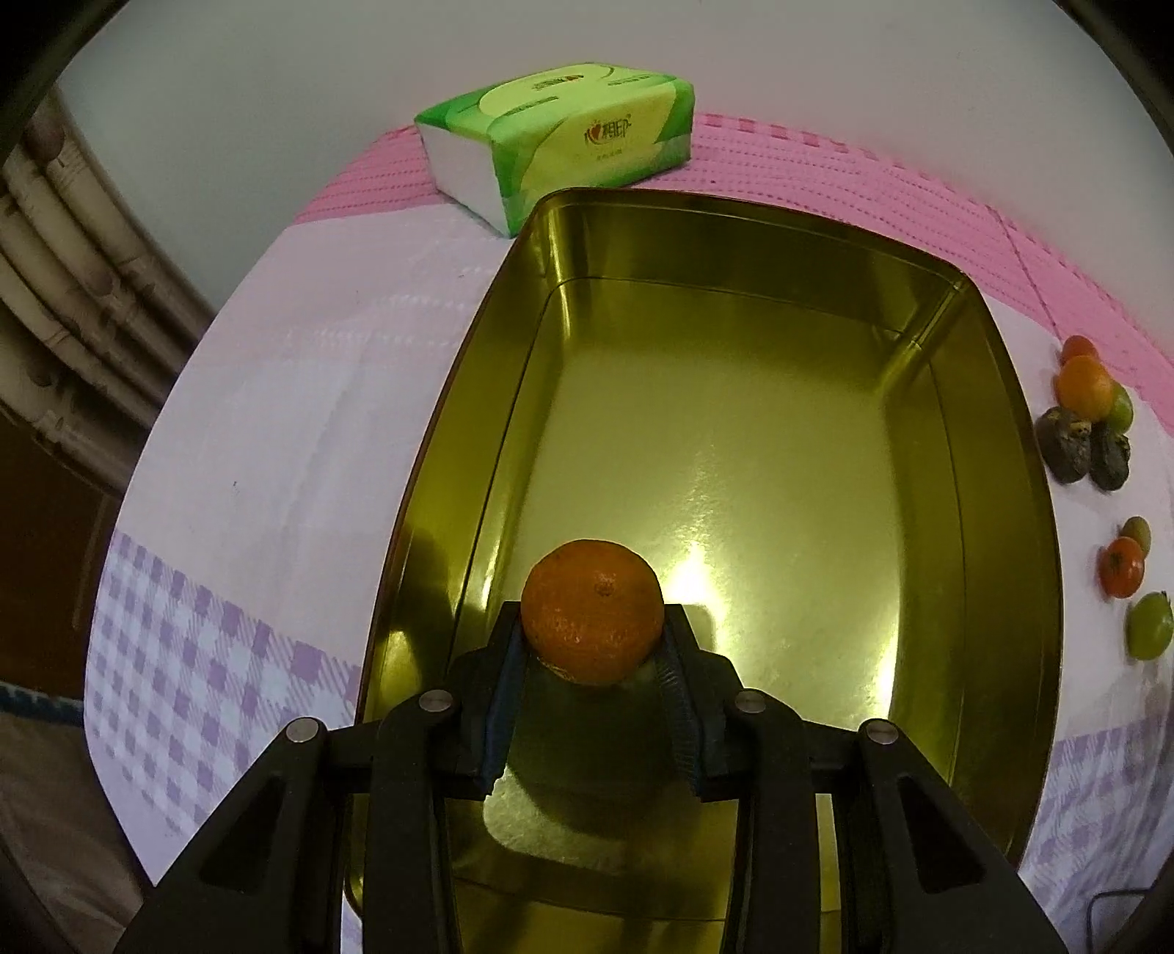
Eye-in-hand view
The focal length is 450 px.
Is the breadth of the orange mandarin near (593, 624) smaller than 21 mm?
No.

What is the true 3D distance from the green tissue pack near (566, 125) to the gold-lined tin near (808, 456) (mm)? Tell me briefly.
It's about 181 mm.

